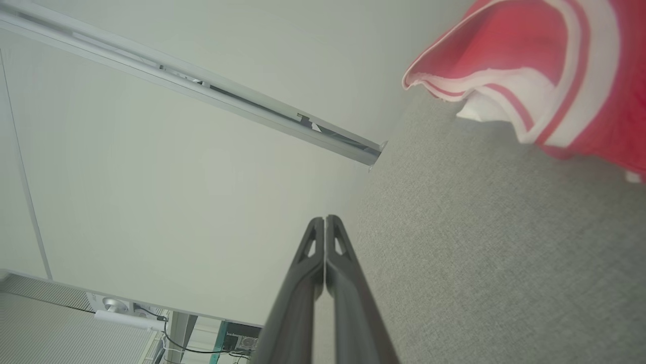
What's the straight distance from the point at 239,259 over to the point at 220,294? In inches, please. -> Somewhere around 9.3in.
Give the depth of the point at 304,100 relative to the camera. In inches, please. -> I'd estimate 26.5in.
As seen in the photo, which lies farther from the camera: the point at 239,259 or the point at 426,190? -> The point at 239,259 is deeper.
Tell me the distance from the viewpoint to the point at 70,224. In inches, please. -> Somewhere near 33.6in.
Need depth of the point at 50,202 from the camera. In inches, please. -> Estimated at 31.8in.
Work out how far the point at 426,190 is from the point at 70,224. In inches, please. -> Around 46.1in, point to point.
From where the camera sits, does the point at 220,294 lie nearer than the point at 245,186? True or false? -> false
